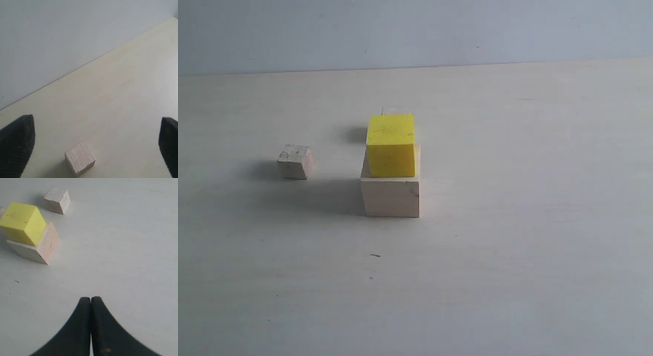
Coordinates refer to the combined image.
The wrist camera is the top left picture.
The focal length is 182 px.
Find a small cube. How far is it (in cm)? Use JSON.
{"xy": [80, 158], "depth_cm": 38.8}
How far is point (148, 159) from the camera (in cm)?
44.8
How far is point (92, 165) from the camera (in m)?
0.42
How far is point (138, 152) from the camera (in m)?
0.46
